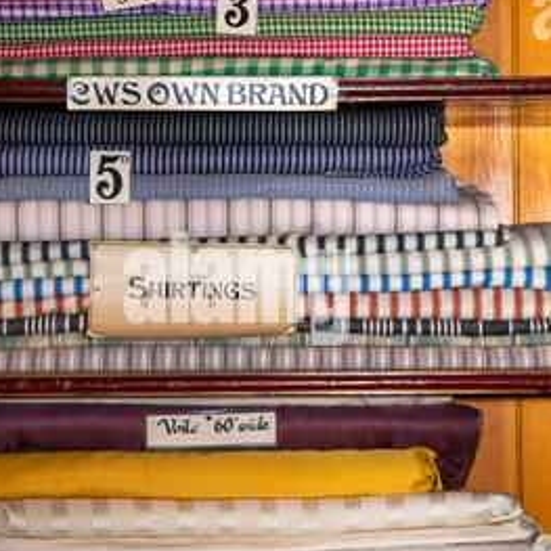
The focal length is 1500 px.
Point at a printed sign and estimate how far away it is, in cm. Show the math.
Pixel: (202, 93)
Endpoints: (68, 93), (336, 93)
Size in pixels = 336 - 68 = 268 px
Actual size ≈ 33.4 cm
Distance from the camera = focal length · actual size / size in pixels = 1500 · 33.4 / 268 = 186.9 cm
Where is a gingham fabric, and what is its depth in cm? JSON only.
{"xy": [204, 5], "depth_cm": 196.7}
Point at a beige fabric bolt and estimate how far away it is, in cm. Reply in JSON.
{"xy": [241, 516], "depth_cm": 190.6}
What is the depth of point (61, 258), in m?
1.955
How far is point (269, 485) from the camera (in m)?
1.925
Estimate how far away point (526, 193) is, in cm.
224.9
